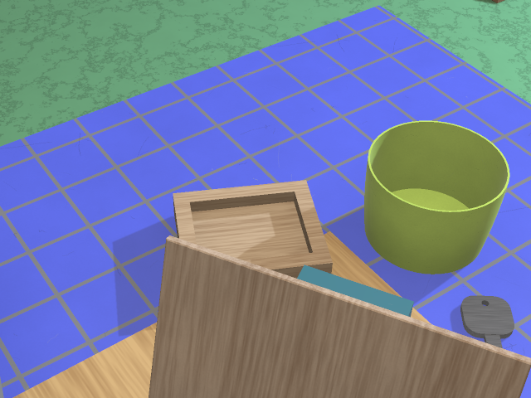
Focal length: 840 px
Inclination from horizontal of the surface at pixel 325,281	0°
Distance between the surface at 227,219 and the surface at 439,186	133 millimeters
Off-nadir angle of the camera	47°
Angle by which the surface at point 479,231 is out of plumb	4°
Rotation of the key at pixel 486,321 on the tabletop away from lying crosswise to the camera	89°
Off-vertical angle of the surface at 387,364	18°
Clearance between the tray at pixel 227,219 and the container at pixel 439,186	28 millimeters
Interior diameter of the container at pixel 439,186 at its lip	74 millimeters
